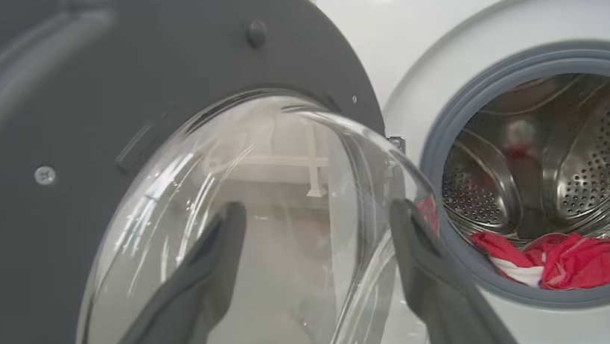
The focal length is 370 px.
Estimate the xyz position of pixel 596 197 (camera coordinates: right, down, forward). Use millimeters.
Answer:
(602, 53, 700)

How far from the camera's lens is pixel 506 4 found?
385 mm

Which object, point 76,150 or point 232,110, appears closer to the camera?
point 76,150

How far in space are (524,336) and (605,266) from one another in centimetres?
14.5

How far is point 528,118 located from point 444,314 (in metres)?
0.802

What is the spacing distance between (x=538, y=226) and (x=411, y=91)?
536 millimetres

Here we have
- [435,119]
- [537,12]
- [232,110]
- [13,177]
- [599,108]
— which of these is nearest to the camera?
[13,177]

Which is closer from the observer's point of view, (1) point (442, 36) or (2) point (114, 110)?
(2) point (114, 110)

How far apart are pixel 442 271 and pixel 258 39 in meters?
0.207

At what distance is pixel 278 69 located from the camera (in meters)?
0.261

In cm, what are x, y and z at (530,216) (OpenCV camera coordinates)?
(50.2, 9.9, 77.1)

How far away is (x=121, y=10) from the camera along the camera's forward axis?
0.556 ft

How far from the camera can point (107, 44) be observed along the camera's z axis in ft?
0.544

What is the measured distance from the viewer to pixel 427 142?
0.469 m

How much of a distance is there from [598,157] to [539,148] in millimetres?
109

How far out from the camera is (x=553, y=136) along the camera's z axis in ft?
2.326

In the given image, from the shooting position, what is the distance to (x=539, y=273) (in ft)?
1.577

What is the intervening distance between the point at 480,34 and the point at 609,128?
470 mm

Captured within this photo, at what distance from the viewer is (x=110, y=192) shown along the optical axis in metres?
0.171

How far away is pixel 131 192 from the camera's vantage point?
0.179 metres

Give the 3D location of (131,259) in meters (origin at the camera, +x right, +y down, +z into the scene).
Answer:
(-0.083, 0.042, 0.179)

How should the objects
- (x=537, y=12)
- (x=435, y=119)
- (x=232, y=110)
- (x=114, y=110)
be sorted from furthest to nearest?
(x=435, y=119), (x=537, y=12), (x=232, y=110), (x=114, y=110)

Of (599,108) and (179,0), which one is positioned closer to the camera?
(179,0)
